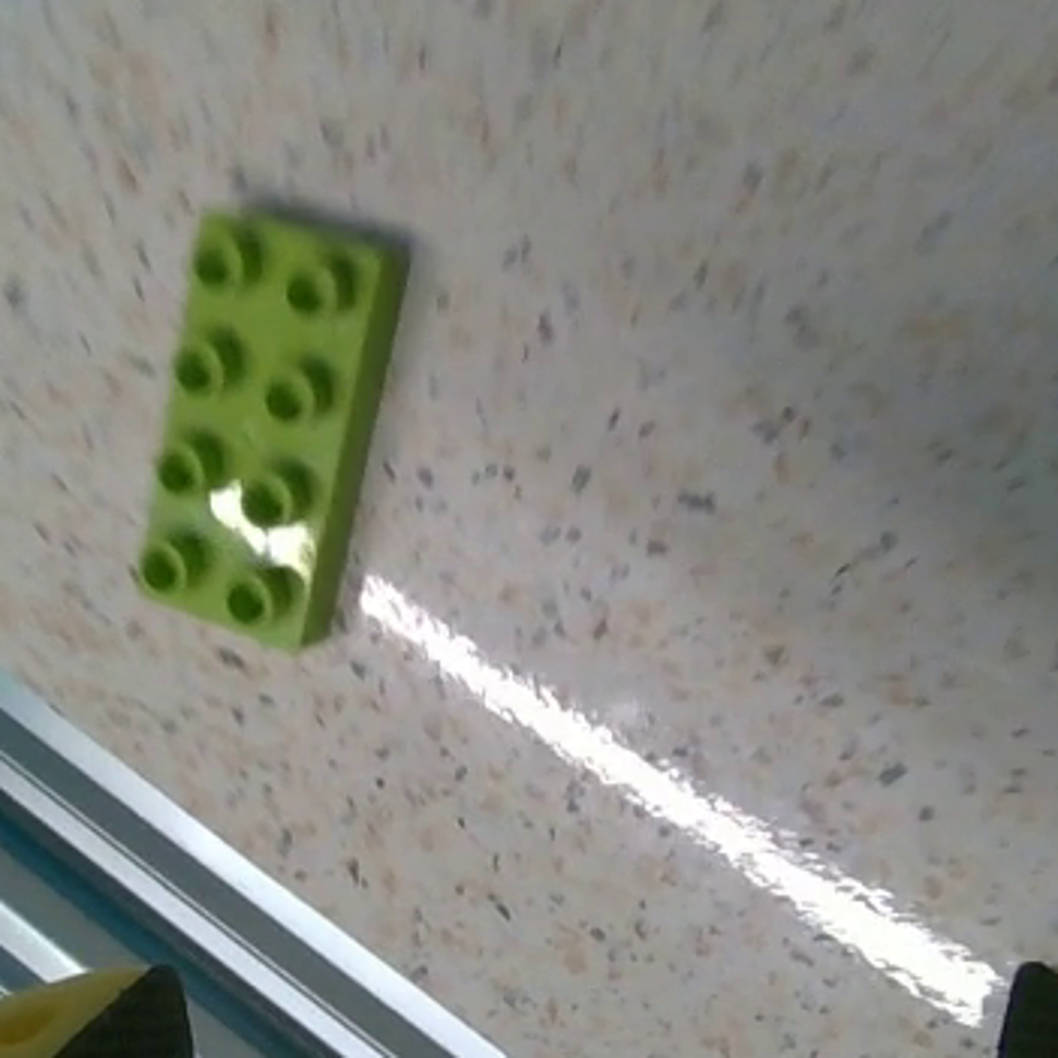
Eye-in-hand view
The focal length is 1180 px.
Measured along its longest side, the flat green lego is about 6.6 centimetres.
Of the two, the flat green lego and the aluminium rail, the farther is the aluminium rail.
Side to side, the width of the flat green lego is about 3.3 centimetres.
